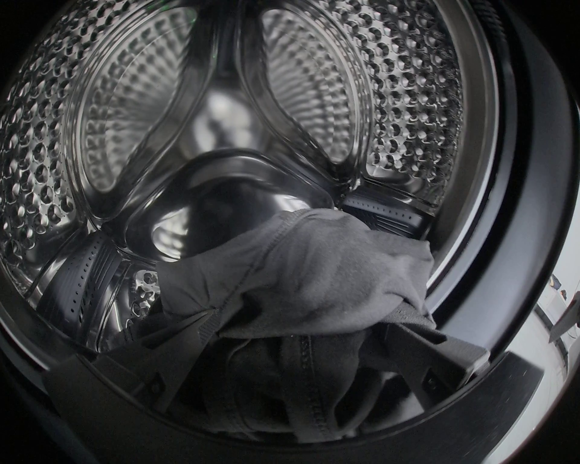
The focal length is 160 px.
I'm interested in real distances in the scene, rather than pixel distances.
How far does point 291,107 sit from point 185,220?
23.8 cm

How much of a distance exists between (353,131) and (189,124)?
0.28m

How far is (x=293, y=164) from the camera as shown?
22.7cm

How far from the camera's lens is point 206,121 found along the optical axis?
14.4cm

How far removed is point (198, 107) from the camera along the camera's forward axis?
0.429ft

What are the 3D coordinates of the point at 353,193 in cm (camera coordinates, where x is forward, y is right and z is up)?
(26.6, 11.5, 6.9)

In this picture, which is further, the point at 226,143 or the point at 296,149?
the point at 296,149

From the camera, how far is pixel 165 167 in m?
0.15

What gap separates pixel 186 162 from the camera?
163 mm

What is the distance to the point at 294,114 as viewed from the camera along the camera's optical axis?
0.19m

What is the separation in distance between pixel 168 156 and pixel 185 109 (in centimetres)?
5.8

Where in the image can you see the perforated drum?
(121, 121)

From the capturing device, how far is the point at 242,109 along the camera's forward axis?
152mm

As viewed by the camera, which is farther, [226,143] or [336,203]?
[336,203]

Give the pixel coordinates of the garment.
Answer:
(314,266)

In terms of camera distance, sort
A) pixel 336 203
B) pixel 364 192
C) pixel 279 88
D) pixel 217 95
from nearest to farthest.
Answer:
pixel 217 95 < pixel 279 88 < pixel 364 192 < pixel 336 203

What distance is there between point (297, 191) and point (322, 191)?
52 millimetres

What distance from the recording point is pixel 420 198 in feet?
0.60

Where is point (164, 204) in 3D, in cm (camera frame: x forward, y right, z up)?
(19.0, -18.3, 4.0)
